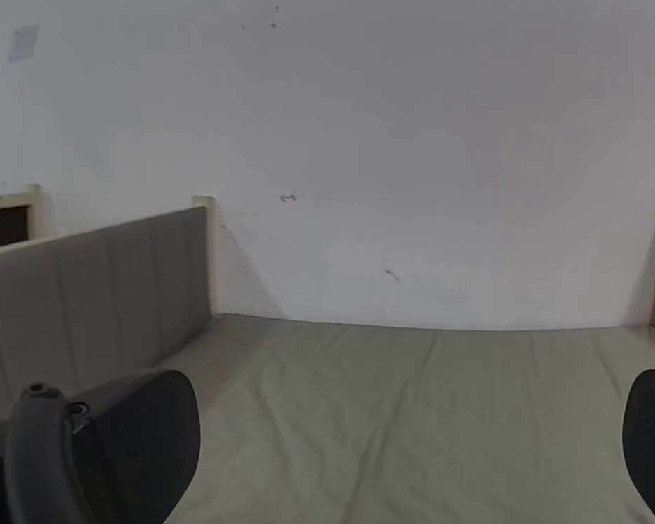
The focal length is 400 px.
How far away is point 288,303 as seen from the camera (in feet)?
4.242

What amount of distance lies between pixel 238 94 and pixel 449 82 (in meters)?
0.653

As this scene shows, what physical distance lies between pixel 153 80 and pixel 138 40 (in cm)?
18.2

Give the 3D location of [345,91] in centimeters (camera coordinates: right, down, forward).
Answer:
(4.1, -49.8, 109.7)

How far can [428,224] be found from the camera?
1141mm

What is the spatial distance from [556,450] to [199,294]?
1.006m

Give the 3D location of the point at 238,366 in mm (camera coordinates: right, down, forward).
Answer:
(-227, 262, 980)

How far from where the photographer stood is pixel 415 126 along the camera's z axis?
1.079m

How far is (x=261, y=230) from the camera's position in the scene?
4.110ft

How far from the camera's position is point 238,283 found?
4.305ft

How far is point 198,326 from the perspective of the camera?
1178mm

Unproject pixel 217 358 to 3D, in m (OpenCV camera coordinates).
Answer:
(-0.290, 0.254, 1.014)

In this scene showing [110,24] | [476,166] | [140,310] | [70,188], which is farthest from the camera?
[70,188]

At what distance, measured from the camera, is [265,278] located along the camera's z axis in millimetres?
1288

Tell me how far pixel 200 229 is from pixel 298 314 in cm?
40.6

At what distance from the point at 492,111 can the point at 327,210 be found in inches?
22.68

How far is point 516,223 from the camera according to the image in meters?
1.086

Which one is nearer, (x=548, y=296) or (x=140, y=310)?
(x=140, y=310)

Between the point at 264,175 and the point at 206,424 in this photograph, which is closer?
the point at 206,424

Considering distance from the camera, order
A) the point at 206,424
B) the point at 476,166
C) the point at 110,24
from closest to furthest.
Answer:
the point at 206,424 < the point at 476,166 < the point at 110,24

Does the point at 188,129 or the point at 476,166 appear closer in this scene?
the point at 476,166

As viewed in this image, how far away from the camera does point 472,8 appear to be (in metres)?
0.953

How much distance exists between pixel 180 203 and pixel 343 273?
589mm
